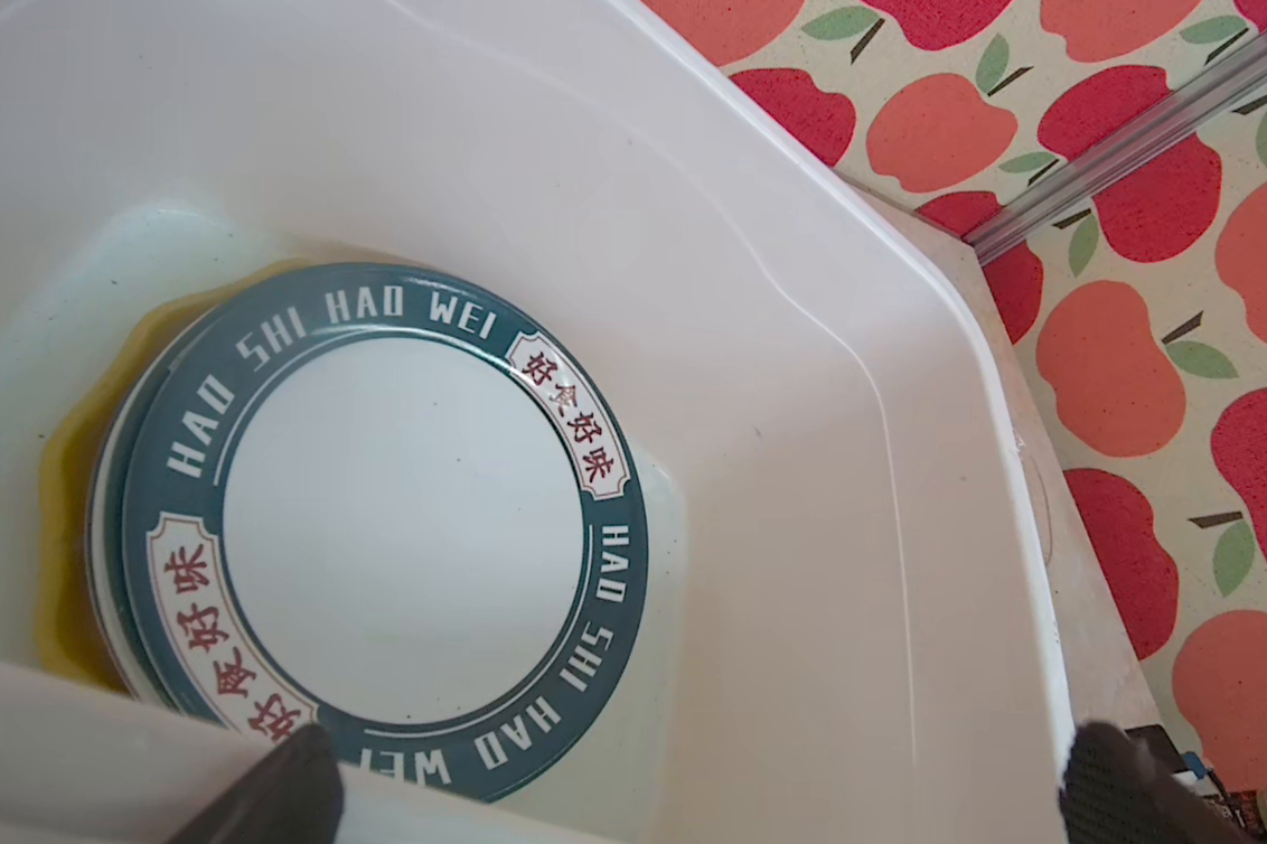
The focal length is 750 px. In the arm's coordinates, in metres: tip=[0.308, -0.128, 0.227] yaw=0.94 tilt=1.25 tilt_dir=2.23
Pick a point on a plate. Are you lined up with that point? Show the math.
Plate: at (381, 542)
Spot straight below the gripper: (549, 798)
Offset right in the image ≈ 0.005 m (as if seen from straight overhead; perspective puts the point's pixel left of the landing spot)
Offset up in the image ≈ 0.089 m
Image right, in the arm's axes = (cos(yaw), sin(yaw)) = (cos(0.94), sin(0.94)) = (0.590, 0.808)
Image up, in the arm's axes = (-sin(yaw), cos(yaw)) = (-0.808, 0.590)
Move = offset right × image right + offset up × image up = 0.005 × (0.590, 0.808) + 0.089 × (-0.808, 0.590) = (-0.069, 0.057) m
New position = tip + move = (0.308, -0.128) + (-0.069, 0.057) = (0.239, -0.071) m
Distance to move = √((-0.069)² + 0.057²) = 0.089 m
Lined up (within 0.02 m)? 0.089 ≥ 0.02, so no
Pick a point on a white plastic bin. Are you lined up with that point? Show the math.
White plastic bin: at (97, 0)
Spot straight below the gripper: (549, 798)
Offset right in the image ≈ -0.122 m
Offset up in the image ≈ 0.161 m
Image right, in the arm's axes = (cos(yaw), sin(yaw)) = (cos(0.94), sin(0.94)) = (0.590, 0.808)
Image up, in the arm's axes = (-sin(yaw), cos(yaw)) = (-0.808, 0.590)
Move = offset right × image right + offset up × image up = -0.122 × (0.590, 0.808) + 0.161 × (-0.808, 0.590) = (-0.202, -0.004) m
New position = tip + move = (0.308, -0.128) + (-0.202, -0.004) = (0.106, -0.132) m
Distance to move = √((-0.202)² + (-0.004)²) = 0.202 m
Lined up (within 0.02 m)? 0.202 ≥ 0.02, so no
